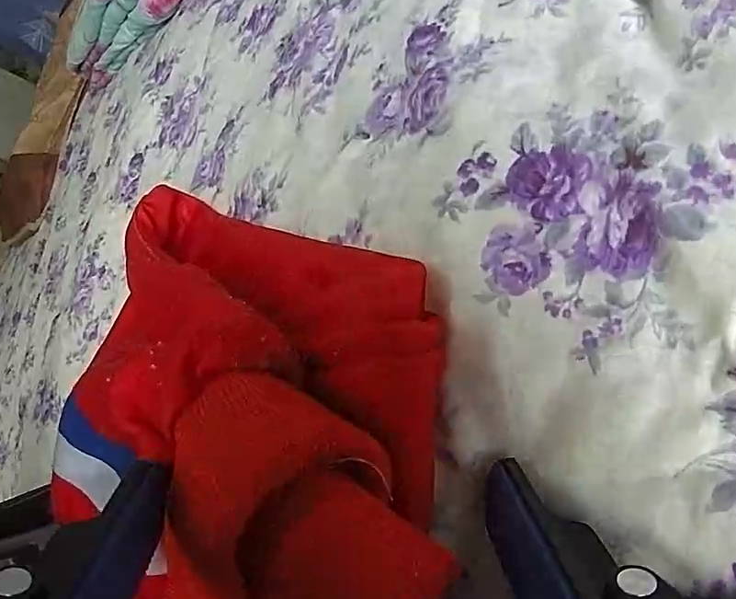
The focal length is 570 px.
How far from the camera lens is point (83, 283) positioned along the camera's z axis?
40.3cm

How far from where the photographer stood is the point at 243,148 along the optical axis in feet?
0.879

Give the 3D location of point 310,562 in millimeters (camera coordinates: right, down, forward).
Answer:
(-10, 49, 98)

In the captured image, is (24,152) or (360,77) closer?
(360,77)

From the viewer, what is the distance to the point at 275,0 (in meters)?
0.318

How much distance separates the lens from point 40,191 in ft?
2.606

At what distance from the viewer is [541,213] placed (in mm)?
120

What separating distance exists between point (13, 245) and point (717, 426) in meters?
1.182

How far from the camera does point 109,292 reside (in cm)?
37.0

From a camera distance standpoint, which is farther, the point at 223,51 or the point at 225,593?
the point at 223,51

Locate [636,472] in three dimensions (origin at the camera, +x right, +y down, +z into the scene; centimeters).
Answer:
(4.8, 3.0, 8.9)

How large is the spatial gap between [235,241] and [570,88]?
127mm

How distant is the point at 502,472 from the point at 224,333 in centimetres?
6.9

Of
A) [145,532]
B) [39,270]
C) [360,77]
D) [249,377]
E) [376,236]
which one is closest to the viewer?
[145,532]

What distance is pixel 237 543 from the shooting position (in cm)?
10.0

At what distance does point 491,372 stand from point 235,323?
0.060m

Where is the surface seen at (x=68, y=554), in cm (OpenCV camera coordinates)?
(-4.9, 4.2, 7.6)

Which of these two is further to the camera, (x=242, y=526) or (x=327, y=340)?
(x=327, y=340)

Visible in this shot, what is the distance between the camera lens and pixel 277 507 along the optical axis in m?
0.103

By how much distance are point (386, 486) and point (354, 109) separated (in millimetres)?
133

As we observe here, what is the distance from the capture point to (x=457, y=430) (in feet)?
0.393

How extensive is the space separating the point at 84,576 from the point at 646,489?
0.094m

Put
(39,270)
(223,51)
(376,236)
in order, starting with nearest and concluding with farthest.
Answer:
(376,236) < (223,51) < (39,270)
